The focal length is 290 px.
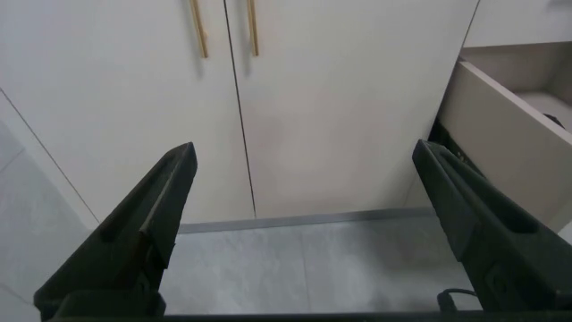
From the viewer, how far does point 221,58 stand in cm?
49.6

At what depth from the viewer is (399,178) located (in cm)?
75.4

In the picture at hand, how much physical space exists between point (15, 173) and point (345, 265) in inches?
32.03

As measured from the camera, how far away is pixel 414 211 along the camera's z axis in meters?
0.931

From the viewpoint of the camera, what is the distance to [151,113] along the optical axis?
556mm

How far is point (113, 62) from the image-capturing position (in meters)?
0.482

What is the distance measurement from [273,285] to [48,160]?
2.040 feet

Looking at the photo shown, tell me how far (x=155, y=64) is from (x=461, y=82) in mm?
573

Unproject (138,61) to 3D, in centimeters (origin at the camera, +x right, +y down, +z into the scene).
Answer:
(-25.2, -17.2, 48.5)

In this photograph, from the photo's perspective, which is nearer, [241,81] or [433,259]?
[241,81]

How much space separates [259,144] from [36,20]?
1.380 feet

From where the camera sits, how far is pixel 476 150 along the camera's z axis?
54.2 centimetres

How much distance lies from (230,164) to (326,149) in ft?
0.739

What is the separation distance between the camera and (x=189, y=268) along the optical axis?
84.2 cm

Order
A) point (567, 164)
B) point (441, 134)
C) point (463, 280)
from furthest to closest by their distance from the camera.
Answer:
point (463, 280)
point (441, 134)
point (567, 164)

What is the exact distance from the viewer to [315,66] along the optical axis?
20.50 inches

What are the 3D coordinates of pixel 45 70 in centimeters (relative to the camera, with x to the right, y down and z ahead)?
(-41.2, -15.6, 48.0)

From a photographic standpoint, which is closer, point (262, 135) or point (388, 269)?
point (262, 135)

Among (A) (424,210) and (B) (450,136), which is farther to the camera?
(A) (424,210)

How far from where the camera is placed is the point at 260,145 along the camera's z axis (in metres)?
0.638

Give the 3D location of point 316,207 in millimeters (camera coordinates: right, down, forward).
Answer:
(84, 128, 813)

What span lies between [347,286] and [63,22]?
84.0 centimetres

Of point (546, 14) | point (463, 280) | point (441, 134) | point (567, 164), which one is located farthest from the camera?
point (463, 280)
